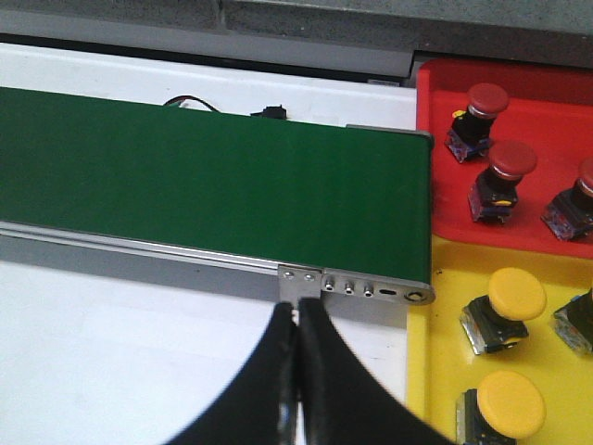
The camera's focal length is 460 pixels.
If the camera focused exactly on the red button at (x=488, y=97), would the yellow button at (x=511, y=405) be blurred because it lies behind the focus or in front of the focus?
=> In front of the focus.
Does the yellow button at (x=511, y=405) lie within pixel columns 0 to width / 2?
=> No.
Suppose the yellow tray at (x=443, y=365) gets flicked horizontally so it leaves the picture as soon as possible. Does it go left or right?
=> Right.
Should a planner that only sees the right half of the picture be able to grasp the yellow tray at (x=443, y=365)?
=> Yes.
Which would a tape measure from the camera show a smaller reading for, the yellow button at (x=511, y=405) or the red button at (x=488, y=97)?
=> The yellow button.
